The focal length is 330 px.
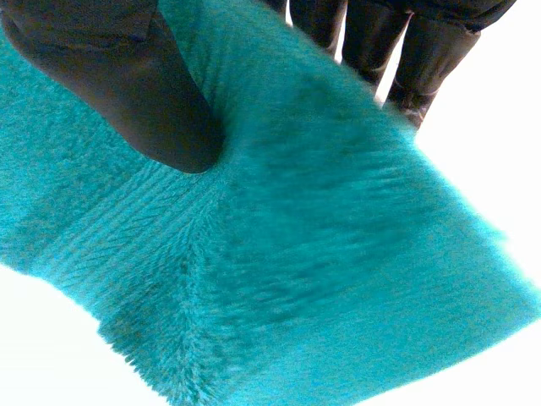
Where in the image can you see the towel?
(296, 253)

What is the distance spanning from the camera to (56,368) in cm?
36.2
